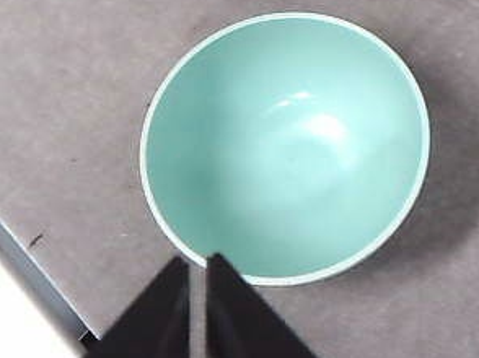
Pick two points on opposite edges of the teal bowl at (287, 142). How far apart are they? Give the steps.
True size ≈ 12.3 cm
Edge pixels: (140, 149), (429, 149)
Size in pixels = 429 - 140 = 289 px
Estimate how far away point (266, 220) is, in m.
0.341
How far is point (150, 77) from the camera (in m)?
0.398
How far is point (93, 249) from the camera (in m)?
0.367
